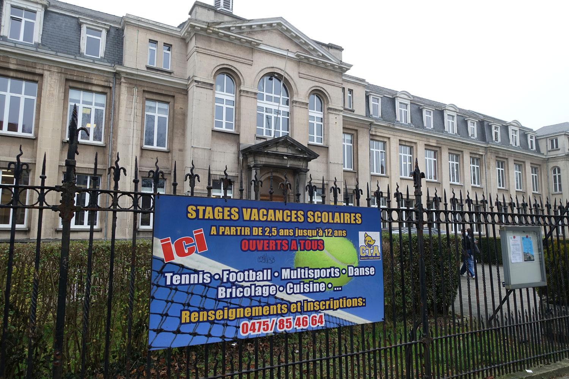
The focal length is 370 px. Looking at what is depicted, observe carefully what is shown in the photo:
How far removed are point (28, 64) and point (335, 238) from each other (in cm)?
1767

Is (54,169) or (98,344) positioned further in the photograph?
(54,169)

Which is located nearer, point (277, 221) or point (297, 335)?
point (277, 221)

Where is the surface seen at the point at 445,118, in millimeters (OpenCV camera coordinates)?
(13958, -6213, 32062)

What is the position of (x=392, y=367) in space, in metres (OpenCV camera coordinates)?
(1.26, 2.10, 4.34)

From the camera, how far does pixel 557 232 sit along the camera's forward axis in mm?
6137

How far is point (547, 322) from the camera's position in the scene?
5.95 m

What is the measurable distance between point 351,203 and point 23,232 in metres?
15.5

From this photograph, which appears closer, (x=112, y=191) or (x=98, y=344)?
(x=112, y=191)

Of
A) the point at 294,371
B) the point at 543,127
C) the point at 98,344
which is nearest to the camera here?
the point at 294,371

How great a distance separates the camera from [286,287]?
12.7 ft

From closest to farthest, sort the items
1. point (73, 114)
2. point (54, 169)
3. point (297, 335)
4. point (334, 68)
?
point (73, 114)
point (297, 335)
point (54, 169)
point (334, 68)

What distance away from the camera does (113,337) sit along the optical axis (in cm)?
489

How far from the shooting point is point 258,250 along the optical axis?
377 cm

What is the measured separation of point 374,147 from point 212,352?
23792 millimetres

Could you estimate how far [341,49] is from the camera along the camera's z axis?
22797mm

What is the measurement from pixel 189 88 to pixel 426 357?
55.4 ft

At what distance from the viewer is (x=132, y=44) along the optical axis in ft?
58.6

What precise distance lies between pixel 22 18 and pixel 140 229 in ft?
35.0

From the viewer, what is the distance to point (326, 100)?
21547 mm

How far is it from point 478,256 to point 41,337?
59.1 ft

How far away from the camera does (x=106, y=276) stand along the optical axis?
512 cm

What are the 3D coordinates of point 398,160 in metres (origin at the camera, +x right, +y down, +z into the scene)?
(8.64, -2.23, 27.97)
